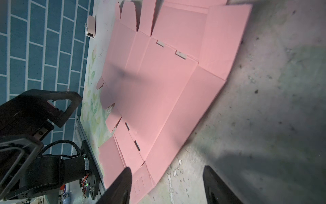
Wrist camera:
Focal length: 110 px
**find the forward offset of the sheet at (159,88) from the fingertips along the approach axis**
9.0 cm

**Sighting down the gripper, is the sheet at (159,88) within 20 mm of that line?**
No

